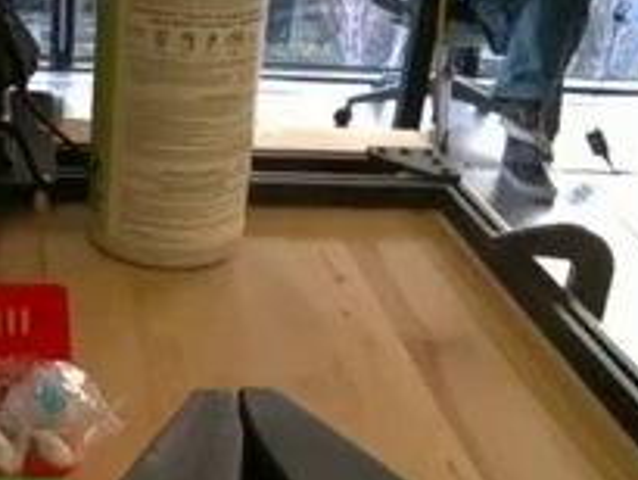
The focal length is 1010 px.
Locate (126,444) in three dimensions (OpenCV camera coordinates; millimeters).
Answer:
(-94, 99, 480)

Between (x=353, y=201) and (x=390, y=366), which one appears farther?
(x=353, y=201)

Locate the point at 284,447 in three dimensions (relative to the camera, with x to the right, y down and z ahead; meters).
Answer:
(-0.003, 0.018, 0.088)

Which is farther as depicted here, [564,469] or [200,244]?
[200,244]

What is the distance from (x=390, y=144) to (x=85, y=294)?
0.36 m

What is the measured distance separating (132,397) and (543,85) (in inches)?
111.15

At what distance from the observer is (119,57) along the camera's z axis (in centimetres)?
60.4

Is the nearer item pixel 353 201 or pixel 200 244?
pixel 200 244

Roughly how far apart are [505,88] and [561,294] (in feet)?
8.69

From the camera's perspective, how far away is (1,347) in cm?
49.0

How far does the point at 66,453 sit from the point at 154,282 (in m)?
0.28

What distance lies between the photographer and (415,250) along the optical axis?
735mm

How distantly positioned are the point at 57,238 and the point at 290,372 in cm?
20.9

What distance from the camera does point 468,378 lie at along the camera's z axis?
1.924 feet

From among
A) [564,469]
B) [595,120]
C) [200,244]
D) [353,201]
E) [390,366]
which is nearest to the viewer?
[564,469]

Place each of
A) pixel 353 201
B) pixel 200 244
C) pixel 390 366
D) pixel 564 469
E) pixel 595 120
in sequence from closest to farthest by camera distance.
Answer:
pixel 564 469 → pixel 390 366 → pixel 200 244 → pixel 353 201 → pixel 595 120

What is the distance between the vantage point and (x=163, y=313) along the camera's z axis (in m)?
0.60

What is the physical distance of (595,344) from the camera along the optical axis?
24.23 inches

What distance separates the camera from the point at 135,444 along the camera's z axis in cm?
48.2

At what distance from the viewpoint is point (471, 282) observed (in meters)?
0.70

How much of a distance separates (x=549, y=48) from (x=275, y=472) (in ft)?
10.27

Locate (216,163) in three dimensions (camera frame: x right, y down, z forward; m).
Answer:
(-0.066, -0.048, 0.637)

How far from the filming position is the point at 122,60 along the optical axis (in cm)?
60.3
